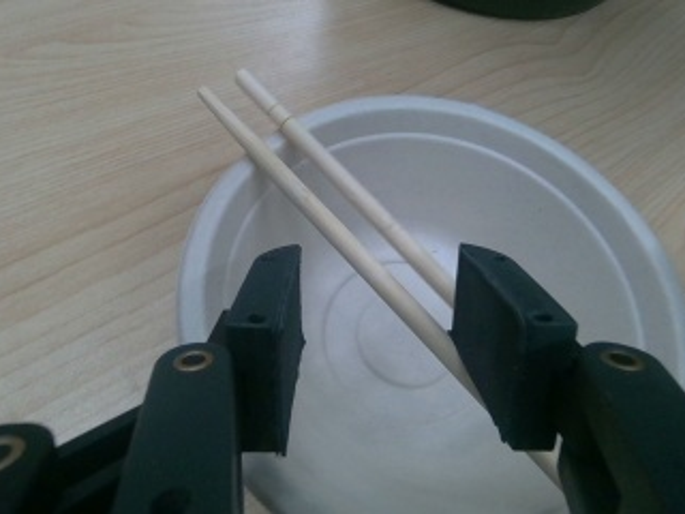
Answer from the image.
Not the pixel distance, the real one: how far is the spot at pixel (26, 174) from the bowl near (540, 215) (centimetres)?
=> About 18.8 centimetres
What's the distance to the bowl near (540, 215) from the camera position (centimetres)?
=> About 15.7 centimetres
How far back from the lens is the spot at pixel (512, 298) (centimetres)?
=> About 7.9 centimetres
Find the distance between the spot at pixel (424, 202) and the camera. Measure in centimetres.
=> About 17.1 centimetres
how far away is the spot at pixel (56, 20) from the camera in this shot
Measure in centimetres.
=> About 21.6 centimetres
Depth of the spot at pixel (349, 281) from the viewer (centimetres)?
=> About 16.8 centimetres
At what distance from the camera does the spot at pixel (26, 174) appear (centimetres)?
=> About 17.4 centimetres
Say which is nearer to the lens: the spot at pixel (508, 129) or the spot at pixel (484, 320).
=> The spot at pixel (484, 320)
